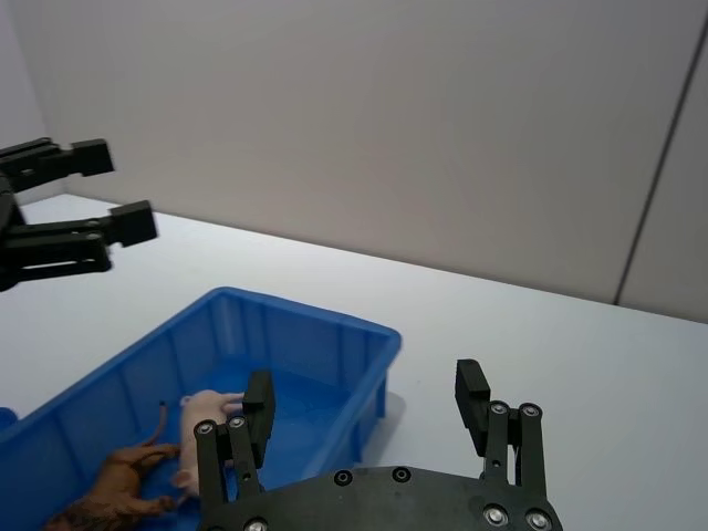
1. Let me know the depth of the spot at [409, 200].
Maybe 547 millimetres.
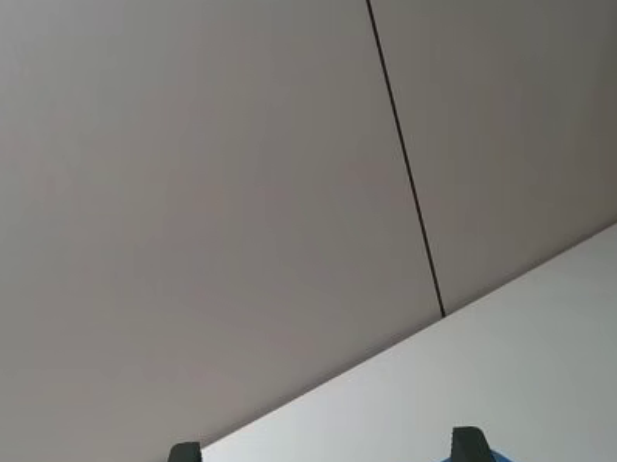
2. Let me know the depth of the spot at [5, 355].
Maybe 447 millimetres.
